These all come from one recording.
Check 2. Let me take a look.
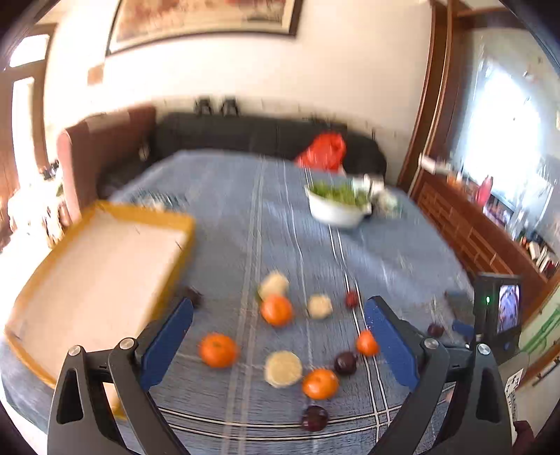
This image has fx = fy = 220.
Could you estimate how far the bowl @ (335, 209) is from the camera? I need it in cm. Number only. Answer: 41.1
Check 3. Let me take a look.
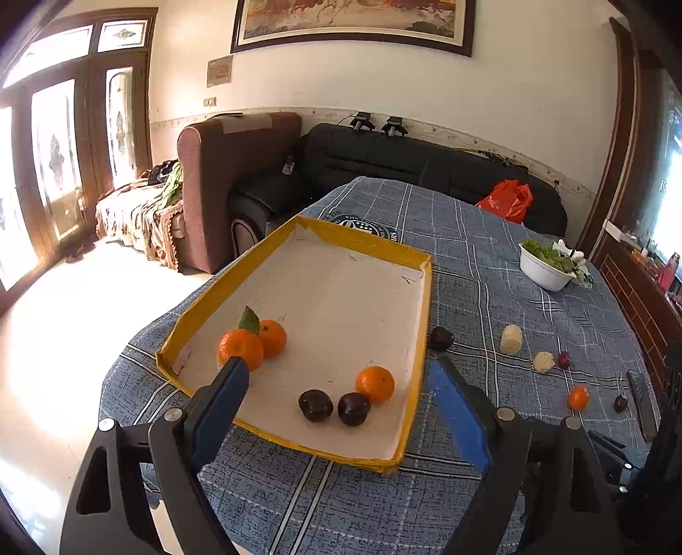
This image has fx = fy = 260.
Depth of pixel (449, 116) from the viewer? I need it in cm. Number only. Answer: 137.1
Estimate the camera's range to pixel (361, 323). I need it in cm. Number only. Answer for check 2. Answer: 27.1
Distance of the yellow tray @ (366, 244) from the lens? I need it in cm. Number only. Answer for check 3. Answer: 41.1
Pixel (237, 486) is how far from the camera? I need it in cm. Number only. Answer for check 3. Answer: 14.4
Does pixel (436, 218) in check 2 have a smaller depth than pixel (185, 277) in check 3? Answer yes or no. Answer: Yes.
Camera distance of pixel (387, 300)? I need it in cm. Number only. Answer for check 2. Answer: 31.1
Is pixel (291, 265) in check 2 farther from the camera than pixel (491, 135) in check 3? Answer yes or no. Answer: No.
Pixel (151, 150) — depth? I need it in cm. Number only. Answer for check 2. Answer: 140.3
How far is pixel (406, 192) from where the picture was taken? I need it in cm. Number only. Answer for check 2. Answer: 158.0
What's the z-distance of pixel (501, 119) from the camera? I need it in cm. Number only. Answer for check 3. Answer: 123.6
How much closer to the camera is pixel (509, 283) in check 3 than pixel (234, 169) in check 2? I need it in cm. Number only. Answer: 22.2
